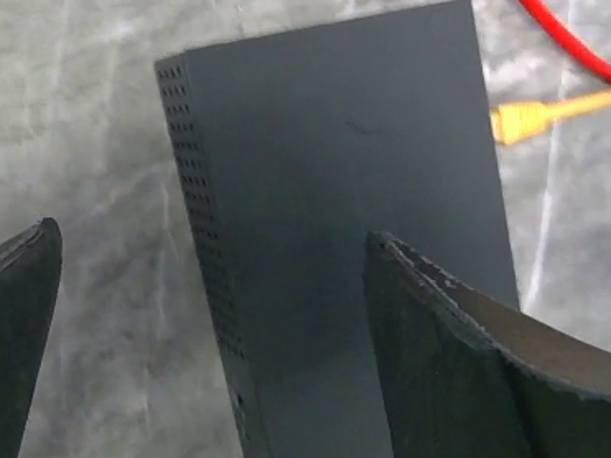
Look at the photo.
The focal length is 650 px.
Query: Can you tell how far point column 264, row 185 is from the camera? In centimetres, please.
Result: roughly 17.4 centimetres
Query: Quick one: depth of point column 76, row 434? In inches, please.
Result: roughly 7.2 inches
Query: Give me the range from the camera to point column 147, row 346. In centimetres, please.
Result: roughly 18.9 centimetres
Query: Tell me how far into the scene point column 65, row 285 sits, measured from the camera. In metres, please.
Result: roughly 0.175 metres
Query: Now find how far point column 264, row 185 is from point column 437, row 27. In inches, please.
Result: roughly 3.1 inches
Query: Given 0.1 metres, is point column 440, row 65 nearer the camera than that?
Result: no
